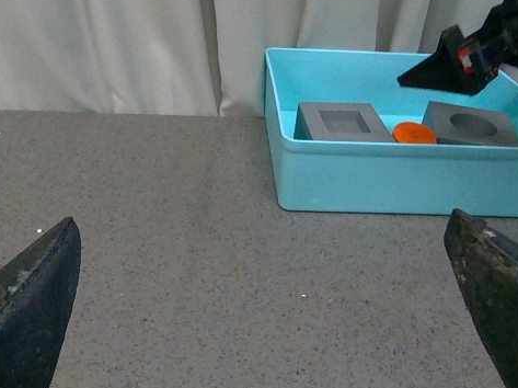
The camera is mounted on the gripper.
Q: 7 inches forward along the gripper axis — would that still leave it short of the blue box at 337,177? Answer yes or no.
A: Yes
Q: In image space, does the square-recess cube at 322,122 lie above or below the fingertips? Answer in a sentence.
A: In the picture, the square-recess cube at 322,122 is above the fingertips.
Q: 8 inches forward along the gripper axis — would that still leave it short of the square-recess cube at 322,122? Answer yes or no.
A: Yes
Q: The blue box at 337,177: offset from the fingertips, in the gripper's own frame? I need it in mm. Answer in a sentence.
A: Go 115 millimetres to the right, 184 millimetres down and 295 millimetres forward.
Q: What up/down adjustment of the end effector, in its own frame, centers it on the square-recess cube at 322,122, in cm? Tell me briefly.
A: The gripper should go 15.4 centimetres down.
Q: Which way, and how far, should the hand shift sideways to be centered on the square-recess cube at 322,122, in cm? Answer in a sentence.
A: I need to move sideways to line up with the square-recess cube at 322,122, and the move is 11.0 centimetres to the right.
